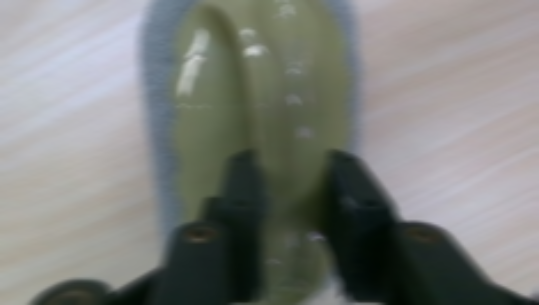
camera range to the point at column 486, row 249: 19.9 cm.
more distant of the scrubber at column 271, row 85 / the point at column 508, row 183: The point at column 508, row 183.
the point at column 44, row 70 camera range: 14.7 cm.
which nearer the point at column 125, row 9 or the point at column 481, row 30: The point at column 125, row 9.
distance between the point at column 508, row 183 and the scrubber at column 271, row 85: 16.8 cm.
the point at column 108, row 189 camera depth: 16.2 cm.
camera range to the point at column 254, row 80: 8.9 cm.
